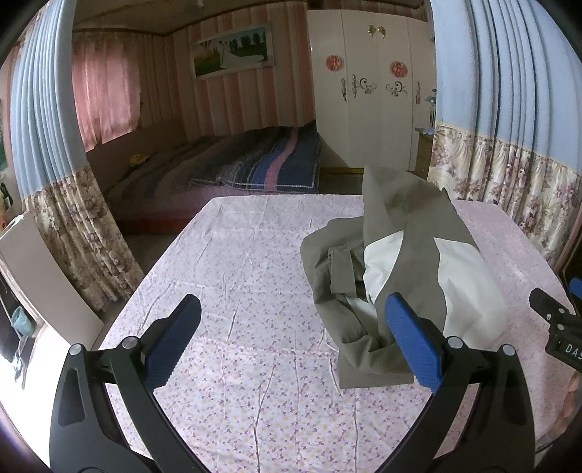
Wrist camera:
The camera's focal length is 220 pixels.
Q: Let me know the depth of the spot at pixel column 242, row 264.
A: The depth is 17.3 inches.
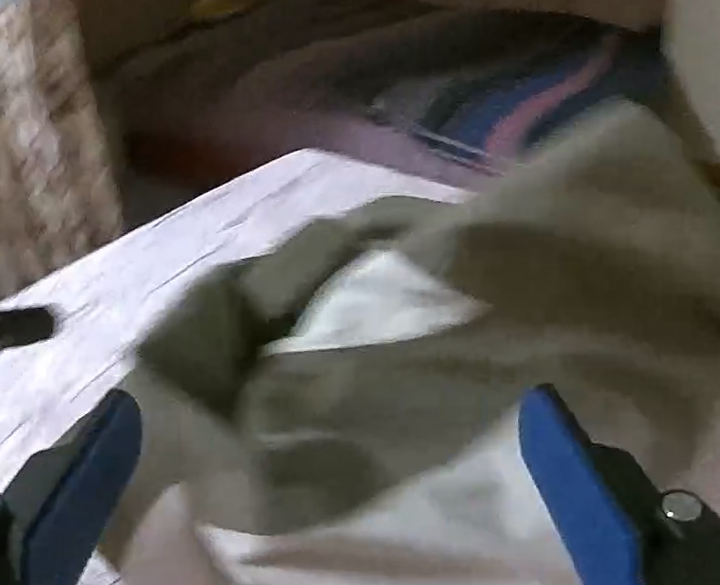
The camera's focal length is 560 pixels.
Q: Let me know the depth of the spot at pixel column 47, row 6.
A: The depth is 42.3 inches.
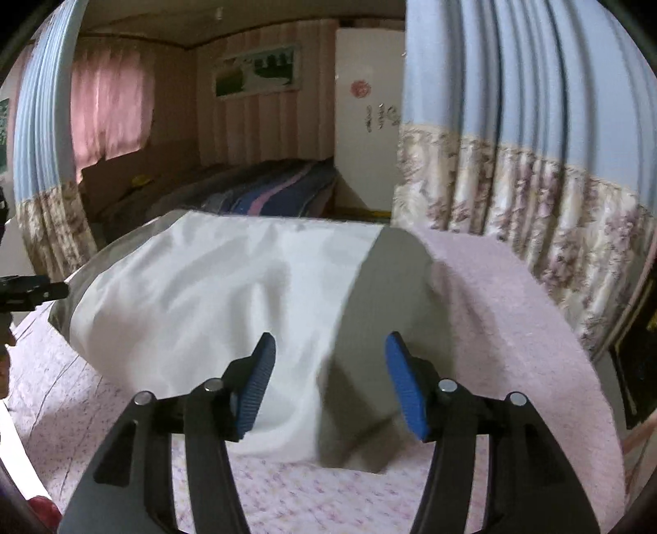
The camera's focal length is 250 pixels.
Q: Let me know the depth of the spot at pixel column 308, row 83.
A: The depth is 98.2 inches.
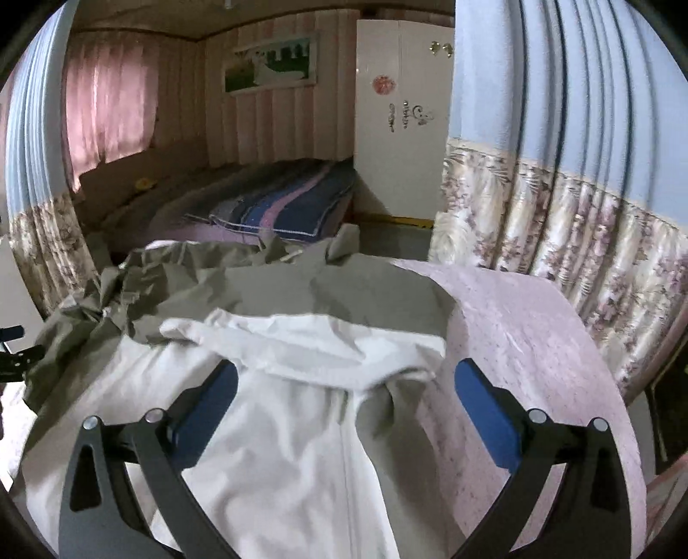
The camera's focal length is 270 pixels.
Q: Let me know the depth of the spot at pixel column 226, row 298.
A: The depth is 13.5 inches.
